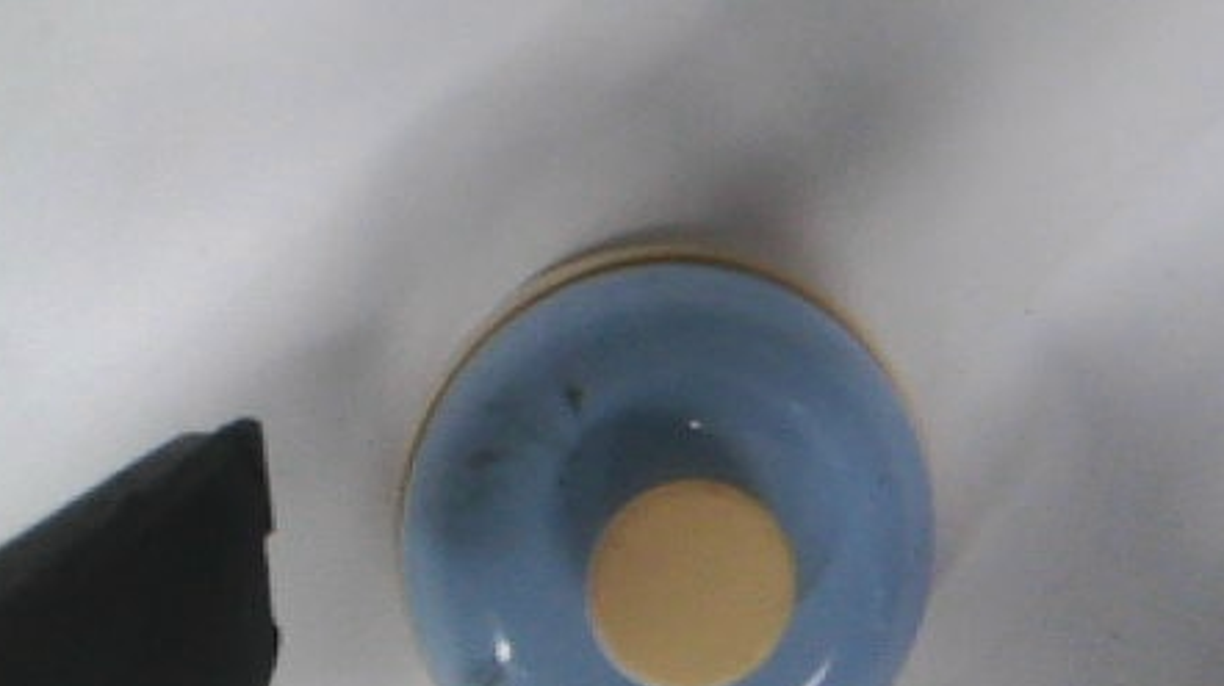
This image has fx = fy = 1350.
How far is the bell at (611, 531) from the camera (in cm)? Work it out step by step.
Physical size ≈ 5.4 cm
Opposite edges: (405, 531), (929, 531)
Size in pixels = 929 − 405 = 524 px
Depth = focal length × physical size / size in pixels = 1350 × 5.4 / 524 = 13.9 cm
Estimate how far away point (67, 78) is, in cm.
16.0
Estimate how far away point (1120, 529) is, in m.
0.18
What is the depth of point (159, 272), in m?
0.16
